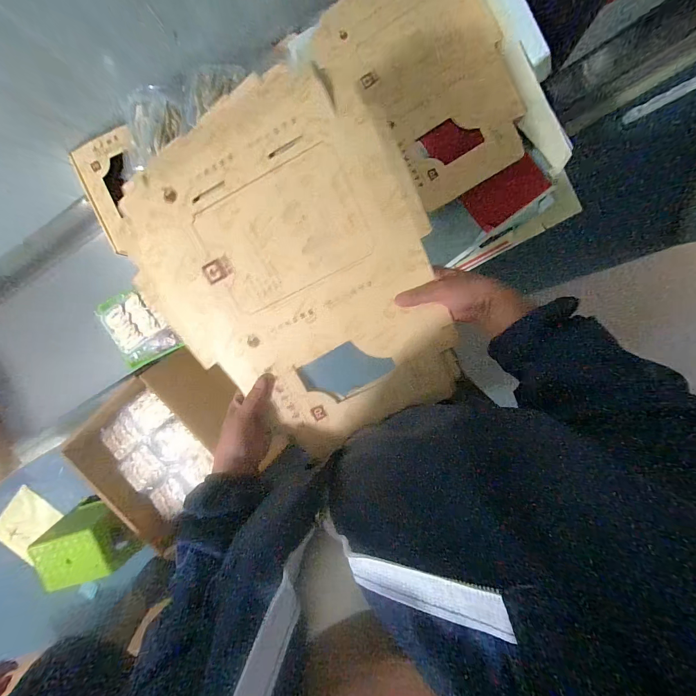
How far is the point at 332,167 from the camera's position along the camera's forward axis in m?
0.39

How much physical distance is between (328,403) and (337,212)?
0.884 feet

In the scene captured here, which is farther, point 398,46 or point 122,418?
point 122,418

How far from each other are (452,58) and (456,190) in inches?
11.02

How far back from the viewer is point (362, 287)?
0.43m

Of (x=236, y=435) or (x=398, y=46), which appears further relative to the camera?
(x=398, y=46)

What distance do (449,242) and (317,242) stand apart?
43.5 cm

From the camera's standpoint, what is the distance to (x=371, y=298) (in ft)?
1.44

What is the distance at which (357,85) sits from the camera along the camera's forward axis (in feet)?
2.31

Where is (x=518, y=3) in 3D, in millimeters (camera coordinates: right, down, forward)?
(311, -629, 581)

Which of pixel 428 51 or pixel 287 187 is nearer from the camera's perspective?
pixel 287 187

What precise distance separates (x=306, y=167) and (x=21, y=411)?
1.54 m

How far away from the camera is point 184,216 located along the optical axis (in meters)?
0.41

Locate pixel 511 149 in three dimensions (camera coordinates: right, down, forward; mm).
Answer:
(366, -445, 713)

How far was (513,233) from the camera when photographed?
28.83 inches

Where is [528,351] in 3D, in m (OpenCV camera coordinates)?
(0.227, 0.004, 0.400)

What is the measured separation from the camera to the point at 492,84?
0.69m

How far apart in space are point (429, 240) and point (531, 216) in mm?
234

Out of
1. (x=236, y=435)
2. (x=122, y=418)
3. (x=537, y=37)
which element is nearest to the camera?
(x=236, y=435)

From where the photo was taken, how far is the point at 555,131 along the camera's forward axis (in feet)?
2.27

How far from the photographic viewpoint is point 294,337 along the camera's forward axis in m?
0.45

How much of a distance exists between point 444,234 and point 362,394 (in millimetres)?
466

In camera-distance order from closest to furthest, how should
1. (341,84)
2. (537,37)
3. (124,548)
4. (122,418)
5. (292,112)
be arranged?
(292,112) < (537,37) < (341,84) < (122,418) < (124,548)
